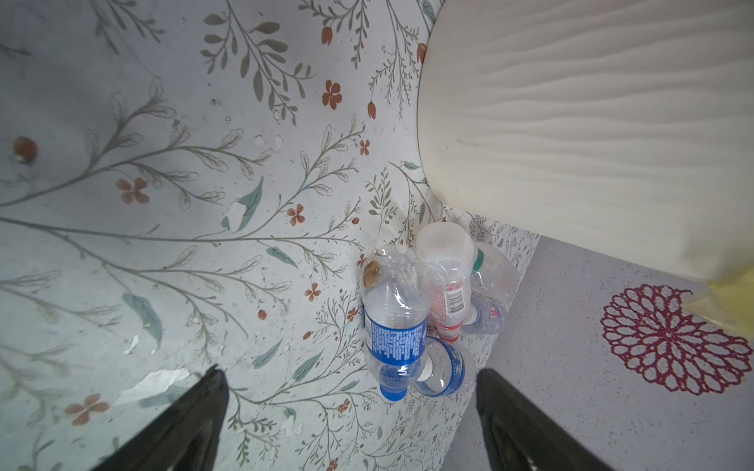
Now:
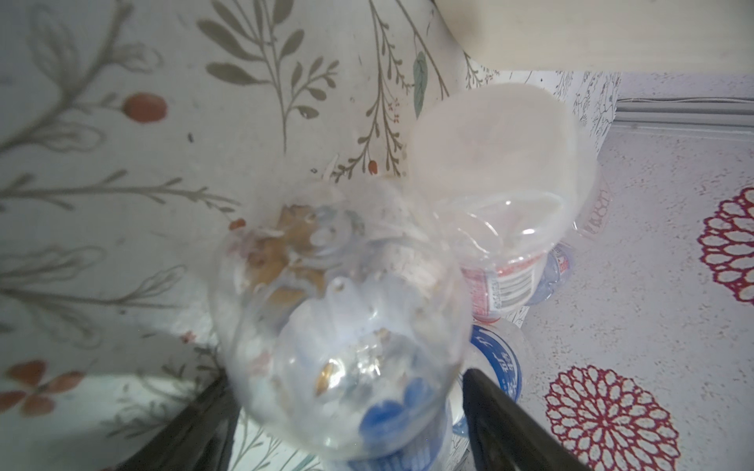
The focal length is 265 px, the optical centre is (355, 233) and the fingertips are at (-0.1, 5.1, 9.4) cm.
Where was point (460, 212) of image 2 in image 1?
[434, 261]
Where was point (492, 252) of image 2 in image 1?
[444, 278]
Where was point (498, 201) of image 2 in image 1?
[446, 259]
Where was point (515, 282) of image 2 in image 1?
[455, 297]
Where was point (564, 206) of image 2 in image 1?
[465, 264]
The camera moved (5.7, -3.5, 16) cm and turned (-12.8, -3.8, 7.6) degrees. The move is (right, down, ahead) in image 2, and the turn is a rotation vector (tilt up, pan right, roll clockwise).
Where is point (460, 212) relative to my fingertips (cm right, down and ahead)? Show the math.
Same point in image 1: (434, 261)
Lens distortion: small, but non-square pixels can throw off triangulation
Depth by eye ≈ 8.5 cm
Right of the camera = (x - centre x) × depth / focal length = (460 - 355) × 8.5 / 265 = 3.4 cm
Down from the camera = (y - centre y) × depth / focal length = (212 - 233) × 8.5 / 265 = -0.7 cm
From the fingertips = (right, down, depth) - fingertips = (3.4, -0.7, 8.5) - (-0.1, 5.1, 9.4) = (3.5, -5.8, -0.9) cm
Between the fingers? no
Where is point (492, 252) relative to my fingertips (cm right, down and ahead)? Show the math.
Same point in image 1: (444, 278)
Lens distortion: small, but non-square pixels can throw off triangulation
Depth by eye ≈ 9.1 cm
Right of the camera = (x - centre x) × depth / focal length = (492 - 355) × 9.1 / 265 = 4.7 cm
Down from the camera = (y - centre y) × depth / focal length = (252 - 233) × 9.1 / 265 = 0.7 cm
From the fingertips = (right, down, depth) - fingertips = (4.7, 0.7, 9.1) - (-0.1, 5.1, 9.4) = (4.8, -4.4, -0.3) cm
Between the fingers? no
